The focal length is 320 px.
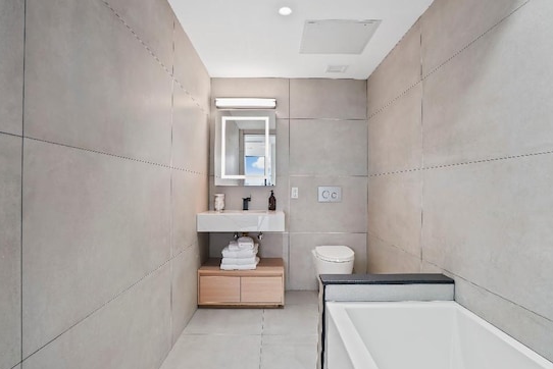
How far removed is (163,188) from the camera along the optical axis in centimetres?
208

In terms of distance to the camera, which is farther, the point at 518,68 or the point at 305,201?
the point at 305,201

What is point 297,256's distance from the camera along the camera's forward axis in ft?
11.8

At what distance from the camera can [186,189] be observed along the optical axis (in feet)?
8.62

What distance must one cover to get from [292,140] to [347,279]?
2.05 m

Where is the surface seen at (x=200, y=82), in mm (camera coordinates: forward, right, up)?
(3067, -734, 991)

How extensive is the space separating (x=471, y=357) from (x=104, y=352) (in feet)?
5.39

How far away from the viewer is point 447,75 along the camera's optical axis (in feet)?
6.19

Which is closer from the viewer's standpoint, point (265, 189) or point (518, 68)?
point (518, 68)

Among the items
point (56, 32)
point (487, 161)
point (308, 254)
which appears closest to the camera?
point (56, 32)

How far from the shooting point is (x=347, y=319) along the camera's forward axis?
160cm

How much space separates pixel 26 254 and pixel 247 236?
96.4 inches

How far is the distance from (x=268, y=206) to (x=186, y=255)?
3.89 feet

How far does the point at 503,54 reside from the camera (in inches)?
56.1

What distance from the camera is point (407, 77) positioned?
2.50m

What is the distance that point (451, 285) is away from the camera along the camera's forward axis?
1791 millimetres

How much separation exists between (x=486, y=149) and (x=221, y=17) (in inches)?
75.9

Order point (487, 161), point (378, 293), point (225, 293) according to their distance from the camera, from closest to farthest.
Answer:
point (487, 161)
point (378, 293)
point (225, 293)

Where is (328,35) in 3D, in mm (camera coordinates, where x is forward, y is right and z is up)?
(2576, 416, 1208)

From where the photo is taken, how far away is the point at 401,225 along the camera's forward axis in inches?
103

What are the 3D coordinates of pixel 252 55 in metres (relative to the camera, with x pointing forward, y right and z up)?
(2.98, -0.22, 1.21)

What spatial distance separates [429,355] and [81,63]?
6.70ft
